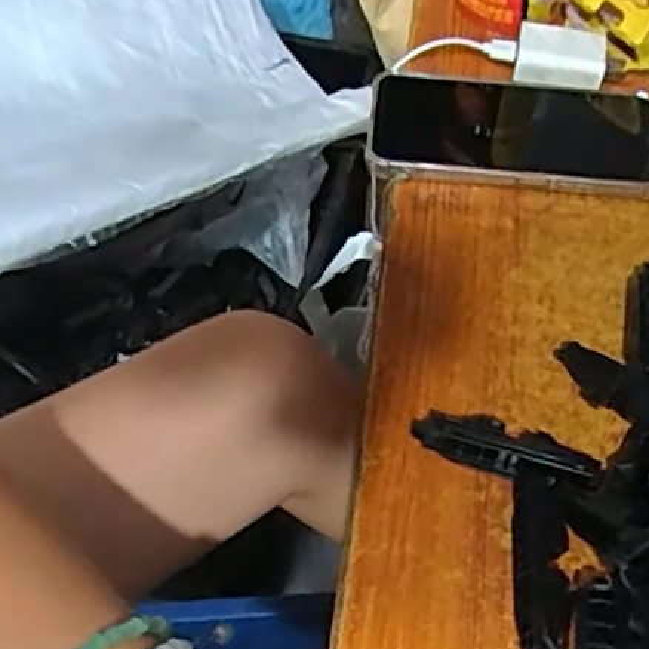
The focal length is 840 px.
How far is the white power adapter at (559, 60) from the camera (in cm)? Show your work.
Opposite edges: (515, 53), (606, 61)
True span ≈ 5.5 cm
Span in pixels = √((606 - 515)² + (61 - 53)²) = 91 px
Distance = focal length × true span / span in pixels = 840 × 5.5 / 91 = 50.8 cm
